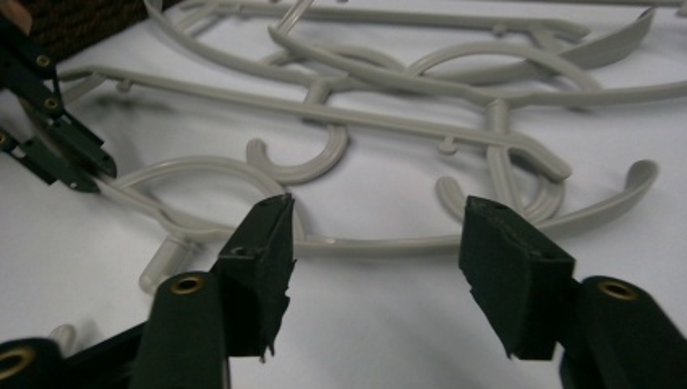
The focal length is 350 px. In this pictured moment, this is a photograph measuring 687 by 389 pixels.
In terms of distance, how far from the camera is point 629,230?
162 millimetres

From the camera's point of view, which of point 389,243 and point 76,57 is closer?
point 389,243

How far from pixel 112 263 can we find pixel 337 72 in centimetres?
19.0

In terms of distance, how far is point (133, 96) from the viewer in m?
0.27

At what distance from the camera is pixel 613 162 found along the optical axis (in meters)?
0.18

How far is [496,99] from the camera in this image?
21.4 cm

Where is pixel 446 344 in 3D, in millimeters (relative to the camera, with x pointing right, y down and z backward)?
(43, 61, -144)

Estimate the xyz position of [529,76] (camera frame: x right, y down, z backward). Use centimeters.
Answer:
(12.4, -7.8, -23.1)

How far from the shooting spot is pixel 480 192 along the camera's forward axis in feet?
0.61

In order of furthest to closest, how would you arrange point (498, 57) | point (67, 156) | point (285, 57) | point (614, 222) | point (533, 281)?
1. point (285, 57)
2. point (498, 57)
3. point (67, 156)
4. point (614, 222)
5. point (533, 281)

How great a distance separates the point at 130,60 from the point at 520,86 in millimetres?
313

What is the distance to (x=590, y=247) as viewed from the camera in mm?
160

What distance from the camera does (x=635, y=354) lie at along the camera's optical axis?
0.05m

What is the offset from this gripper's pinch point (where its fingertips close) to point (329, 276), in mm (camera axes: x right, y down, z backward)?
(-15, 30, -55)

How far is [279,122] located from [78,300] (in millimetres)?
149

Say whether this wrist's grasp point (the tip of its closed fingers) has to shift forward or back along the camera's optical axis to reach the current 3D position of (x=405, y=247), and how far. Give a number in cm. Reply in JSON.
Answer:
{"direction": "forward", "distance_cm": 5.6}

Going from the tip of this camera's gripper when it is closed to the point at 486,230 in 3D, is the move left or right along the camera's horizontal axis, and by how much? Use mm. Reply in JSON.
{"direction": "right", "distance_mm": 27}

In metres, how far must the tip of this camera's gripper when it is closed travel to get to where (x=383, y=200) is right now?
0.08

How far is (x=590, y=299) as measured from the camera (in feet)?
0.21

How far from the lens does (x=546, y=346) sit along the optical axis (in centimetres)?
7.2

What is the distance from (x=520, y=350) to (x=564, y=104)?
0.19 meters

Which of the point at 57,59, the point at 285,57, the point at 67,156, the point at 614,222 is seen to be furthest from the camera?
the point at 57,59

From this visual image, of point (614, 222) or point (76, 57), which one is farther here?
point (76, 57)

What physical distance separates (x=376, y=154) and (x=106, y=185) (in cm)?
15.8

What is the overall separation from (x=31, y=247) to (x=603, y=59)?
0.37 meters

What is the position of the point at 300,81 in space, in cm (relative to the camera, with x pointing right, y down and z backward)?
(-3.0, -8.2, -25.4)

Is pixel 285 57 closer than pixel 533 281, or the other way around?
pixel 533 281
